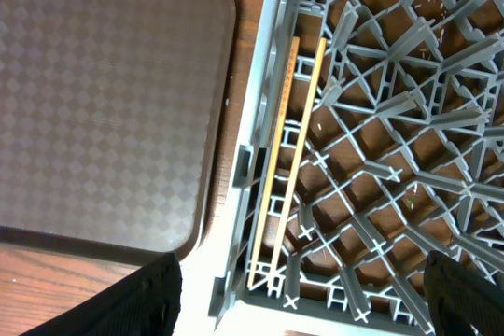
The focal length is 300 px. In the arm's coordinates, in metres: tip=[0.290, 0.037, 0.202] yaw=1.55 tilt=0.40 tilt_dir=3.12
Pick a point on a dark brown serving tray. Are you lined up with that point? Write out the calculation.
Dark brown serving tray: pixel (115, 63)
Where the gripper would land: (296, 195)
Gap right in the picture ≈ -0.182 m
Gap up in the picture ≈ 0.129 m
Picture right, in the arm's axes = (cos(yaw), sin(yaw)) = (cos(1.55), sin(1.55)) = (0.021, 1.000)
Picture up, in the arm's axes = (-sin(yaw), cos(yaw)) = (-1.000, 0.021)
Move = gap right × picture right + gap up × picture up = -0.182 × (0.021, 1.000) + 0.129 × (-1.000, 0.021) = (-0.133, -0.179) m
New position = tip + move = (0.290, 0.037) + (-0.133, -0.179) = (0.157, -0.142) m
Distance to move = √((-0.133)² + (-0.179)²) = 0.223 m
Lined up (within 0.02 m)? 0.223 ≥ 0.02, so no
